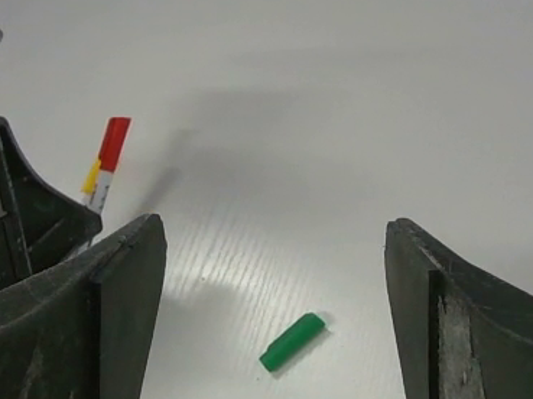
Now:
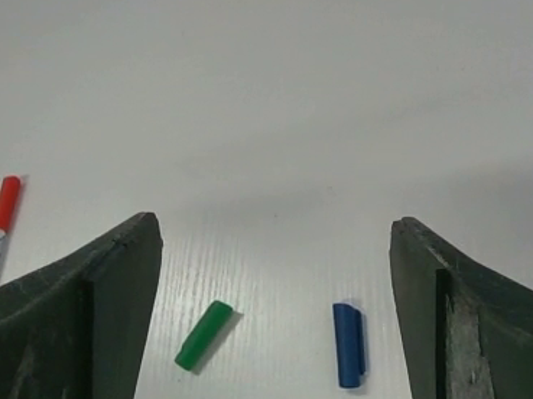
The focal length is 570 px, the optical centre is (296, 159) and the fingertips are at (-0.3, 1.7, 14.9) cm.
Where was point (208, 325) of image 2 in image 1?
[299, 333]
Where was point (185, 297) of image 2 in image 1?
[280, 300]
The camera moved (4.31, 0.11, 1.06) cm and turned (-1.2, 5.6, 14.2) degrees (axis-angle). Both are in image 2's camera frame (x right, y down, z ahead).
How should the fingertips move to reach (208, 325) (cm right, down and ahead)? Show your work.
In image 1: (299, 333)
Lens distortion: small
Without the rotation = (299, 333) rotated by (1.2, -5.6, -14.2) degrees = (285, 321)
Parallax in x = 285 - 208 = 77 px
Pixels from centre = 285 - 296 = -11 px
Depth = (focal length * move right - pixels from centre * move ahead) / parallax = (570 * 4.31 - (-11) * 1.06) / 77 = (2456.7 - (-11.66)) / 77 = 2468.36 / 77 = 32.1 cm
Right of the camera = (x - centre x) * depth / focal length = (208 - 296) * 32.1 / 570 = -5.0 cm
Down from the camera = (y - centre y) * depth / focal length = (325 - 159) * 32.1 / 570 = 9.3 cm
From the fingertips = (right, down, depth) - fingertips = (-5.0, 9.3, 32.1) - (-0.3, 1.7, 14.9) = (-4.7, 7.6, 17.2) cm
Between the fingers? no
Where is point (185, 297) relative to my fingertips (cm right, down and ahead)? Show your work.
In image 1: (280, 300)
Lens distortion: small
Without the rotation = (280, 300) rotated by (1.2, -5.6, -14.2) degrees = (258, 295)
Parallax in x = 258 - 185 = 73 px
Pixels from centre = 258 - 296 = -38 px
Depth = (focal length * move right - pixels from centre * move ahead) / parallax = (570 * 4.31 - (-38) * 1.06) / 73 = (2456.7 - (-40.28)) / 73 = 2496.98 / 73 = 34.2 cm
Right of the camera = (x - centre x) * depth / focal length = (185 - 296) * 34.2 / 570 = -6.7 cm
Down from the camera = (y - centre y) * depth / focal length = (297 - 159) * 34.2 / 570 = 8.3 cm
From the fingertips = (right, down, depth) - fingertips = (-6.7, 8.3, 34.2) - (-0.3, 1.7, 14.9) = (-6.4, 6.6, 19.3) cm
Between the fingers? no
